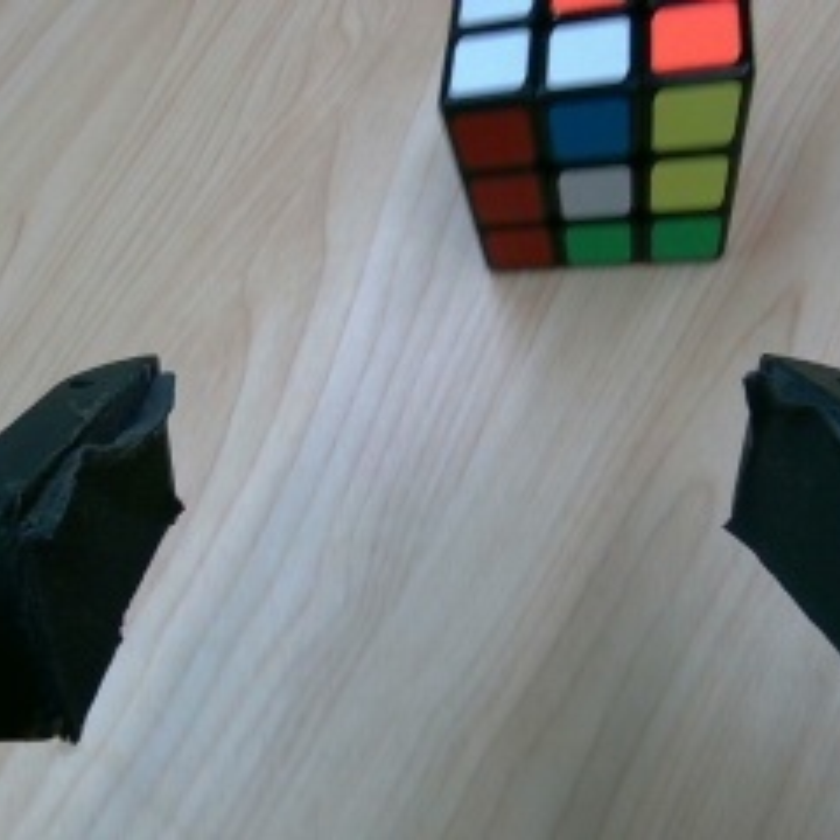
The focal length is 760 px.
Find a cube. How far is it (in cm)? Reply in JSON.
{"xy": [596, 138], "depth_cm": 14.8}
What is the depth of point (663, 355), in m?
0.17
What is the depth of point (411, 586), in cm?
16.6
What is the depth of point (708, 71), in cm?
13.2
